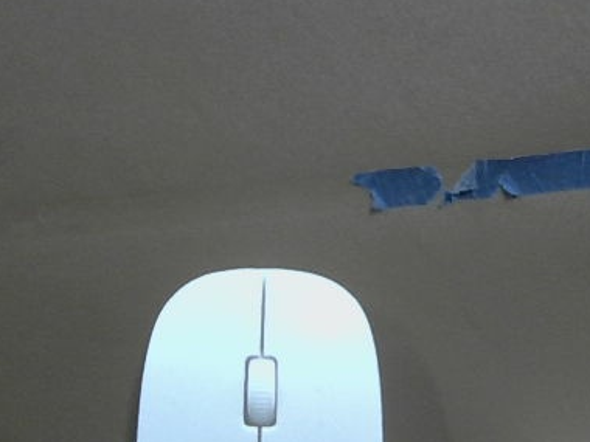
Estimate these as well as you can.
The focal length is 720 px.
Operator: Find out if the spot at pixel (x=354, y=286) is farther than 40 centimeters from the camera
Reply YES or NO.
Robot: NO
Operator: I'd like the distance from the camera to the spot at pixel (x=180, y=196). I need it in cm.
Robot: 19 centimeters
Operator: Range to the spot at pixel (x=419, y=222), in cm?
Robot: 19 centimeters
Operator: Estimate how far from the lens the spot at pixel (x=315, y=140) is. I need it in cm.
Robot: 19 centimeters
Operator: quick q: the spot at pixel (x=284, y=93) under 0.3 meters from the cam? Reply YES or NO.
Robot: YES
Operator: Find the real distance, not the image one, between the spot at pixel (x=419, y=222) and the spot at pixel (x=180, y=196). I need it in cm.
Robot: 6 centimeters
